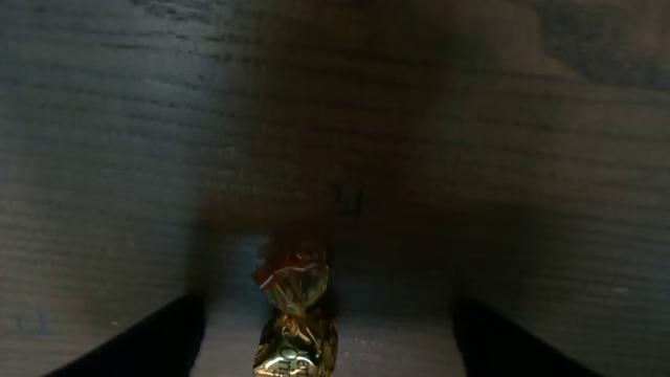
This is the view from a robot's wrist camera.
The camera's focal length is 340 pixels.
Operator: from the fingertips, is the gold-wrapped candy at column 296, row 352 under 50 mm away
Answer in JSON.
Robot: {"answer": true}
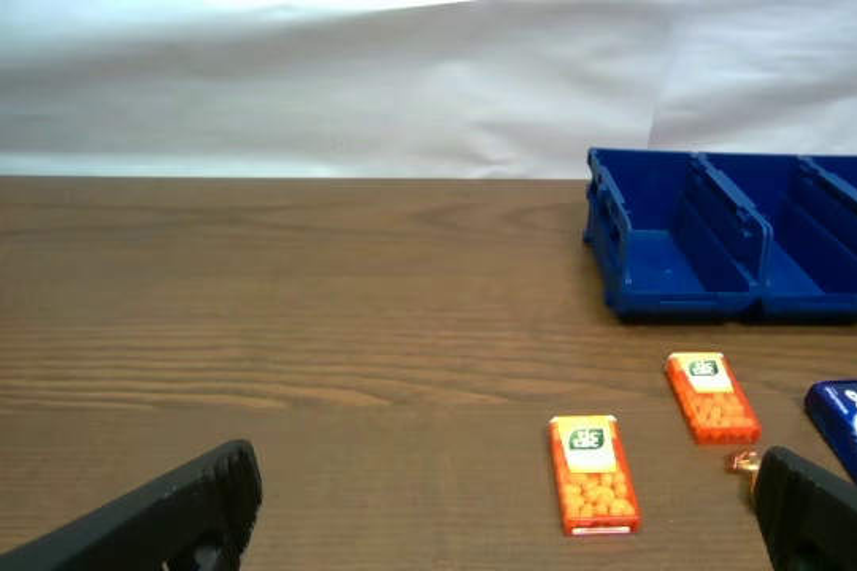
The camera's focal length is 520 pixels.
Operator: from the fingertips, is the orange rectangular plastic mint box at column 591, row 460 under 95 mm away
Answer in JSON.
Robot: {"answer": false}
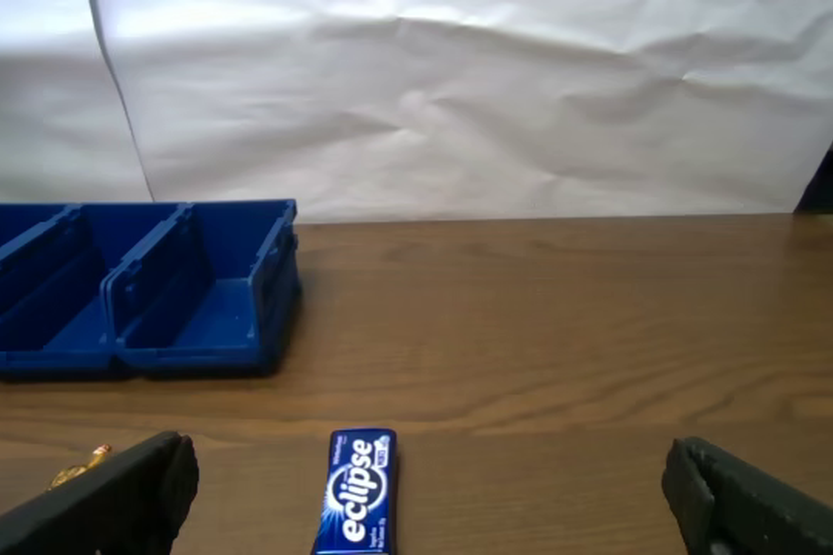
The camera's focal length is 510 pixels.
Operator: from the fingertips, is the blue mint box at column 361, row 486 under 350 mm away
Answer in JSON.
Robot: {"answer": true}
